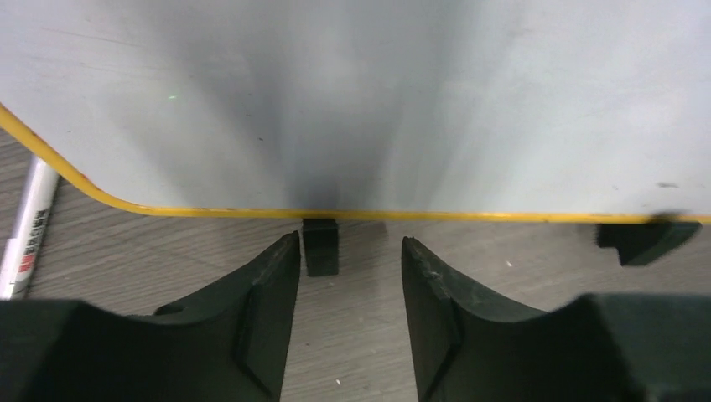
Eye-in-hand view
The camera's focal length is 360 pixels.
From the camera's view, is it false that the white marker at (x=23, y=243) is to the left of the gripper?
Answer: No.
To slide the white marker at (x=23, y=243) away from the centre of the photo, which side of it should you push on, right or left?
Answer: Right.
